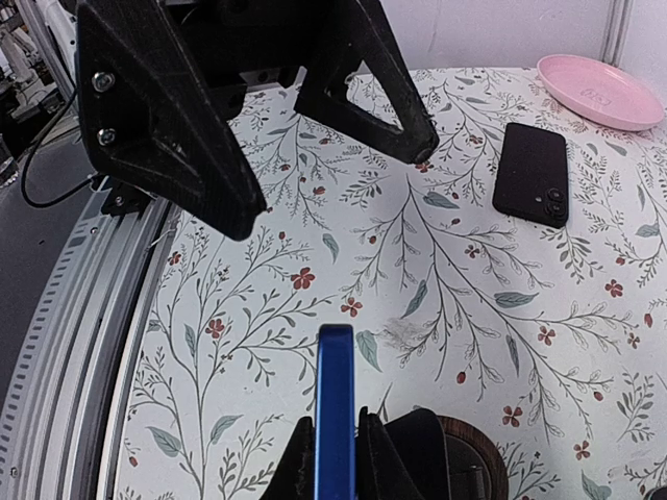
### Is point (415, 204) or is point (194, 440) the farther one from the camera? Answer in a sentence.
Of point (415, 204) and point (194, 440), the more remote from the camera is point (415, 204).

### Is point (196, 345) or is point (376, 114) the farther one from the camera? Answer in a sentence.
Of point (196, 345) and point (376, 114), the more remote from the camera is point (376, 114).

### what is distance between point (579, 285) and point (159, 340)
Tell me briefly.
Straight-line distance, point (579, 285) to point (159, 340): 330 mm.

